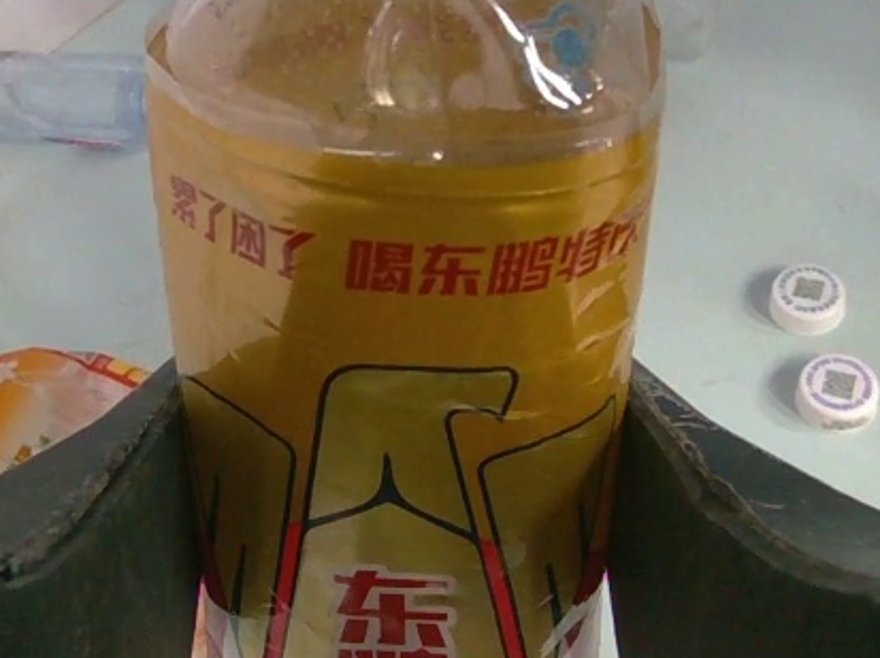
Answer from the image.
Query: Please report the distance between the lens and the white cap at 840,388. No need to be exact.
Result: 0.36 m
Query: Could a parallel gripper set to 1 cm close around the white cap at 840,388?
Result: no
